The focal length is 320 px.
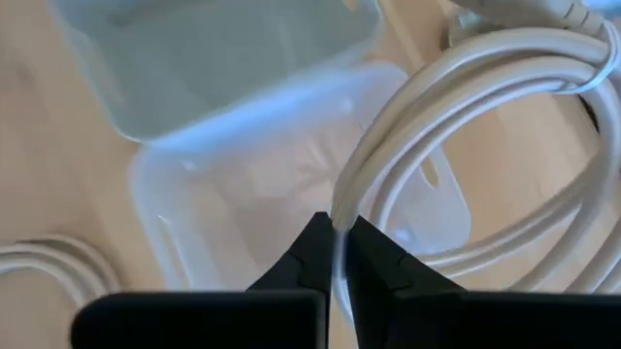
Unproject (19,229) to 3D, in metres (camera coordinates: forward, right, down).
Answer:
(0.243, -0.225, 0.044)

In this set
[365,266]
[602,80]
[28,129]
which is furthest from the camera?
[28,129]

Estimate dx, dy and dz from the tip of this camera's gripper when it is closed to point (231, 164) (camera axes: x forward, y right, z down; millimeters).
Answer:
(165, -78, -26)

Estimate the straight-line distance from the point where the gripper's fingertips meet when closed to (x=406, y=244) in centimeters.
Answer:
20.4

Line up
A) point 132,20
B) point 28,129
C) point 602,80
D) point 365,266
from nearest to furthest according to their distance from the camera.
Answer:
point 365,266, point 602,80, point 28,129, point 132,20

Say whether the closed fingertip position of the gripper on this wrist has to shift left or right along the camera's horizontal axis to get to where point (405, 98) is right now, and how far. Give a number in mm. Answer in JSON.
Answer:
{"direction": "right", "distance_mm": 19}

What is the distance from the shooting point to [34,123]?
252mm

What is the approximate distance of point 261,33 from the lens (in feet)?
0.947

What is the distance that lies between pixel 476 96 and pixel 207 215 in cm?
22.8

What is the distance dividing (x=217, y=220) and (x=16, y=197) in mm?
154

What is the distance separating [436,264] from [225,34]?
0.847 ft

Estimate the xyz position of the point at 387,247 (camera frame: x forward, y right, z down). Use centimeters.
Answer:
(7.9, 2.0, 1.9)

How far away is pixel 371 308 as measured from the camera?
0.073 metres

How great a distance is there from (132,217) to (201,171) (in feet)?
0.217

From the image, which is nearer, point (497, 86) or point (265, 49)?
point (497, 86)

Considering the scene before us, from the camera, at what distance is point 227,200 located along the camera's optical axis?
271 mm

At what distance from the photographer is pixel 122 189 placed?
0.258 metres

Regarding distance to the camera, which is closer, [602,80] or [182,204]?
[602,80]

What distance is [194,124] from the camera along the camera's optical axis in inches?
10.69

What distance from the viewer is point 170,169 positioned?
26.5cm

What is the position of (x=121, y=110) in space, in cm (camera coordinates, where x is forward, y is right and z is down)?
(26.4, -15.8, -5.3)

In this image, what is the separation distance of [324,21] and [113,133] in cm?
21.3

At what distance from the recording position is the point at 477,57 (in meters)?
0.095

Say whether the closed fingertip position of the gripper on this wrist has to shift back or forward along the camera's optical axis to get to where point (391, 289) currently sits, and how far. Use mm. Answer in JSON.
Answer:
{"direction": "back", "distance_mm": 48}

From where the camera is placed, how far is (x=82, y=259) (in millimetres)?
248

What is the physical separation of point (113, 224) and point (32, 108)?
0.375ft
